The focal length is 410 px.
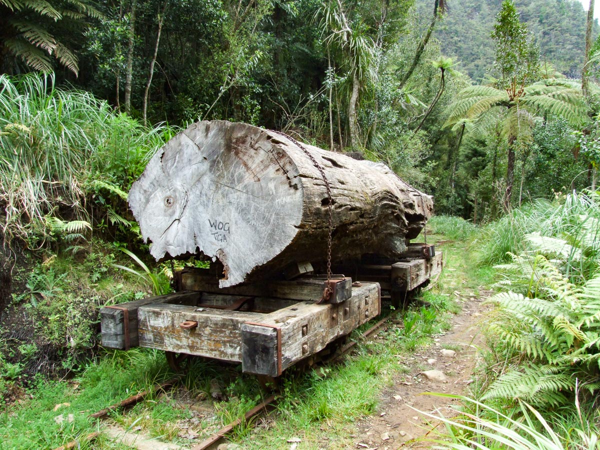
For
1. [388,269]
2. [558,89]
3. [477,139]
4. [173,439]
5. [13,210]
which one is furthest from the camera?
[477,139]

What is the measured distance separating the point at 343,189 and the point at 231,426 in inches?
68.8

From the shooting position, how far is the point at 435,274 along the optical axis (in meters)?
5.49

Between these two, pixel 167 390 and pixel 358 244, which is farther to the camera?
pixel 358 244

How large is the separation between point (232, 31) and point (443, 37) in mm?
43770

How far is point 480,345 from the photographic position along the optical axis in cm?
377

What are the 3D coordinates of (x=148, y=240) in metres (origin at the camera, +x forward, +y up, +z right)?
(3.10, -0.12, -1.16)

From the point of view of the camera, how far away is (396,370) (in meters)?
3.33

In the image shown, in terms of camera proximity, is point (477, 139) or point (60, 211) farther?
point (477, 139)

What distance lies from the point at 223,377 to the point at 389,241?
2195 millimetres

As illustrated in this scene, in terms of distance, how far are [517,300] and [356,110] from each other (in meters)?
8.53

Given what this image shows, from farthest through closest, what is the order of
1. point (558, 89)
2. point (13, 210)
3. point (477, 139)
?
point (477, 139), point (558, 89), point (13, 210)

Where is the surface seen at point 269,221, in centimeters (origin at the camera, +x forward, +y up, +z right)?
(255, 2, -19)

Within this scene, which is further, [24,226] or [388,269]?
[388,269]

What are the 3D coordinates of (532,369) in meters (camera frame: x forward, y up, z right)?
(2.37, -0.85, 1.36)

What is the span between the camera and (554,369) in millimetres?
2248

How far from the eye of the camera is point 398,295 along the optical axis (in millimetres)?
4809

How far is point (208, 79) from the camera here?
25.3 ft

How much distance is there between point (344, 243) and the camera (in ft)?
11.1

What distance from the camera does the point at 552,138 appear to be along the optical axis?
13773 mm

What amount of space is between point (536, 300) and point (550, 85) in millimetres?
12047

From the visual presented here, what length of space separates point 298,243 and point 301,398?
1.03 meters

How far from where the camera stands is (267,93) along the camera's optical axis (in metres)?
9.64
